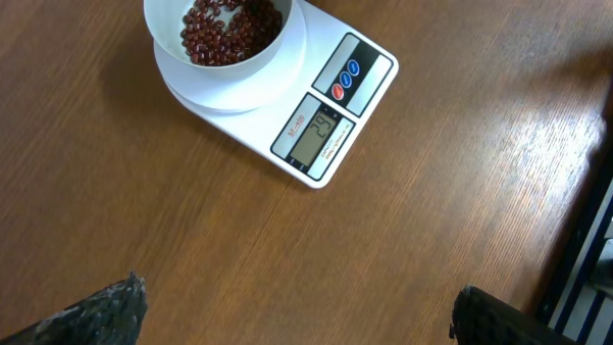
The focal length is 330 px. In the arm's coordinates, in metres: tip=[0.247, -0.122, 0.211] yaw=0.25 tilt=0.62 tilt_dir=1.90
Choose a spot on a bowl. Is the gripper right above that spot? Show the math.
Bowl: pixel (250, 65)
Spot straight below the gripper: (315, 256)
Gap right in the image ~ -0.053 m
Gap up in the image ~ 0.157 m
Image right, in the arm's axes = (cos(yaw), sin(yaw)) = (cos(0.25), sin(0.25)) = (0.969, 0.247)
Image up, in the arm's axes = (-sin(yaw), cos(yaw)) = (-0.247, 0.969)
Move = gap right * image right + gap up * image up = -0.053 * (0.969, 0.247) + 0.157 * (-0.247, 0.969) = (-0.090, 0.139) m
Goal = tip + move = (0.247, -0.122) + (-0.090, 0.139) = (0.157, 0.017) m
Distance to move = sqrt((-0.090)**2 + 0.139**2) = 0.166 m
Lined up (within 0.02 m)? 0.166 >= 0.02, so no
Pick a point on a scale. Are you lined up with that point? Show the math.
Scale: pixel (296, 110)
Spot straight below the gripper: (315, 256)
Gap right in the image ~ -0.018 m
Gap up in the image ~ 0.136 m
Image right, in the arm's axes = (cos(yaw), sin(yaw)) = (cos(0.25), sin(0.25)) = (0.969, 0.247)
Image up, in the arm's axes = (-sin(yaw), cos(yaw)) = (-0.247, 0.969)
Move = gap right * image right + gap up * image up = -0.018 * (0.969, 0.247) + 0.136 * (-0.247, 0.969) = (-0.051, 0.127) m
Goal = tip + move = (0.247, -0.122) + (-0.051, 0.127) = (0.196, 0.005) m
Distance to move = sqrt((-0.051)**2 + 0.127**2) = 0.137 m
Lined up (within 0.02 m)? 0.137 >= 0.02, so no
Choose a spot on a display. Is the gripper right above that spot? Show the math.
Display: pixel (322, 124)
Spot straight below the gripper: (315, 256)
Gap right in the image ~ 0.007 m
Gap up in the image ~ 0.124 m
Image right, in the arm's axes = (cos(yaw), sin(yaw)) = (cos(0.25), sin(0.25)) = (0.969, 0.247)
Image up, in the arm's axes = (-sin(yaw), cos(yaw)) = (-0.247, 0.969)
Move = gap right * image right + gap up * image up = 0.007 * (0.969, 0.247) + 0.124 * (-0.247, 0.969) = (-0.024, 0.122) m
Goal = tip + move = (0.247, -0.122) + (-0.024, 0.122) = (0.223, 0.000) m
Distance to move = sqrt((-0.024)**2 + 0.122**2) = 0.124 m
Lined up (within 0.02 m)? 0.124 >= 0.02, so no
